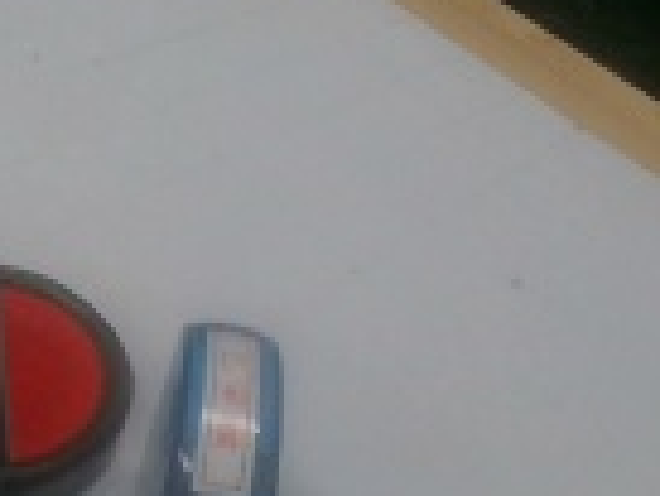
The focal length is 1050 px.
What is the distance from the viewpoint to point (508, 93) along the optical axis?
0.426m

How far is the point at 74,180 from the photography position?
31.0 centimetres

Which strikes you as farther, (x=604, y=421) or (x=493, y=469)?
(x=604, y=421)

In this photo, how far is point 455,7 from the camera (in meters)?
0.512

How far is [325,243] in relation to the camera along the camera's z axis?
1.058 ft

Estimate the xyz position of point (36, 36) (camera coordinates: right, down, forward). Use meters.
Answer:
(-0.102, -0.073, 0.360)

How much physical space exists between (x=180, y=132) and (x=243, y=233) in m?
0.050

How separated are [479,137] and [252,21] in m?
0.099

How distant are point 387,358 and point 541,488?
54 millimetres

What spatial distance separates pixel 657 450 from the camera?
0.296 meters

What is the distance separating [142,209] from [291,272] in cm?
4.8

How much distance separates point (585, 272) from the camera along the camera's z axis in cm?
35.0

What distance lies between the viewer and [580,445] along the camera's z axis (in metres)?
0.289

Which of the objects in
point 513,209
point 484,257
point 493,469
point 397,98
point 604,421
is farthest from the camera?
point 397,98

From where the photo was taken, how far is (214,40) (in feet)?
1.285

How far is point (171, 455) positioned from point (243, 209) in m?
0.148

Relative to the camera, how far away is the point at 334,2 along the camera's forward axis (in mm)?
443

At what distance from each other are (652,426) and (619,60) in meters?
1.690

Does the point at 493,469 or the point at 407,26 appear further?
the point at 407,26

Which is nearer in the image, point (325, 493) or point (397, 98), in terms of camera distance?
point (325, 493)

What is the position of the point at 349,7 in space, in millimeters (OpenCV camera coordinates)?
(8, -101, 442)

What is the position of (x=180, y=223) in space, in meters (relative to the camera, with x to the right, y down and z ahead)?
(-0.044, -0.007, 0.310)

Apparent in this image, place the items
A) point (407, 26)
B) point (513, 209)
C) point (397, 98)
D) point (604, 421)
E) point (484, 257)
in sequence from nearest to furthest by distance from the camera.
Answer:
point (604, 421) < point (484, 257) < point (513, 209) < point (397, 98) < point (407, 26)
